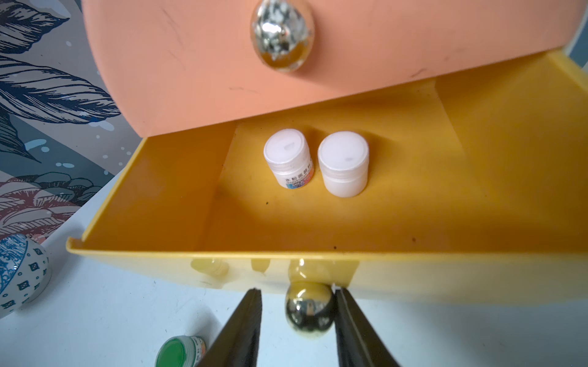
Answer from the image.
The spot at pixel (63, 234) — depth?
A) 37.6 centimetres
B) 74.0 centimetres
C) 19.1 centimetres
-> A) 37.6 centimetres
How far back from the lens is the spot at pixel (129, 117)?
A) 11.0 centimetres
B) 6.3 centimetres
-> A) 11.0 centimetres
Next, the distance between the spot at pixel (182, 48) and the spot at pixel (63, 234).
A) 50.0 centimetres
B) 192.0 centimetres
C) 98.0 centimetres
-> A) 50.0 centimetres
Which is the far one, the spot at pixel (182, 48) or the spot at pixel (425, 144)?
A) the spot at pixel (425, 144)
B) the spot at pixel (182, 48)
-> A) the spot at pixel (425, 144)
